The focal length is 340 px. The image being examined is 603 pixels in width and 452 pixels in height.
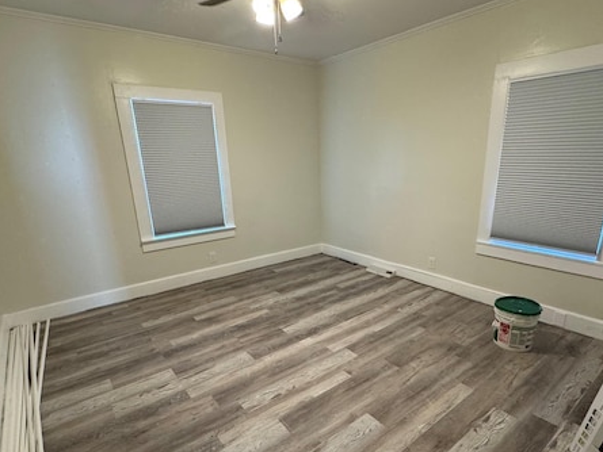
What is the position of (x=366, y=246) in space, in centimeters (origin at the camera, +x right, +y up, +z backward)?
(88, -31, -443)

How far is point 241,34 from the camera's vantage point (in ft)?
11.8

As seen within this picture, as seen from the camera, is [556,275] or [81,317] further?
[81,317]

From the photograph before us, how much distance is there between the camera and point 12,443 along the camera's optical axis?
5.61 ft

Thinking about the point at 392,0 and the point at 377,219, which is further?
the point at 377,219

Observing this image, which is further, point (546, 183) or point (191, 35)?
point (191, 35)

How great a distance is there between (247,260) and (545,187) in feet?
11.0

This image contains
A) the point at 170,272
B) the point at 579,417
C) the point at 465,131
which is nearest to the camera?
the point at 579,417

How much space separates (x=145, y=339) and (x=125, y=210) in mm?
1428

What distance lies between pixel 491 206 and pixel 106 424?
338 cm

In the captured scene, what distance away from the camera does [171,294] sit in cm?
380

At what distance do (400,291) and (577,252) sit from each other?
5.25 ft

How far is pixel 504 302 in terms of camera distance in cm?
251

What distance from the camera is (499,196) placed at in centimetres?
299

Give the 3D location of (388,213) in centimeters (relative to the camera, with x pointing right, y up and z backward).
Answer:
(107, 13, -406)

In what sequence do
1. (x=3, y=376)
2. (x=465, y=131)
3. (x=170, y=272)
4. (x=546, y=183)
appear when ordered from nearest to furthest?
(x=3, y=376) → (x=546, y=183) → (x=465, y=131) → (x=170, y=272)

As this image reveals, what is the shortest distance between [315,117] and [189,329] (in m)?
3.23

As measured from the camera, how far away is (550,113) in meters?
2.61

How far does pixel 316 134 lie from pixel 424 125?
1.71 meters

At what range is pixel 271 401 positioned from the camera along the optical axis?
2005mm

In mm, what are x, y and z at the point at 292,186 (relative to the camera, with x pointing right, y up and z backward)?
(-113, 515, -4740)

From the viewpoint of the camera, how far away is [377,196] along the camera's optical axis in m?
4.17

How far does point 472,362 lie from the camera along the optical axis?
7.39 feet
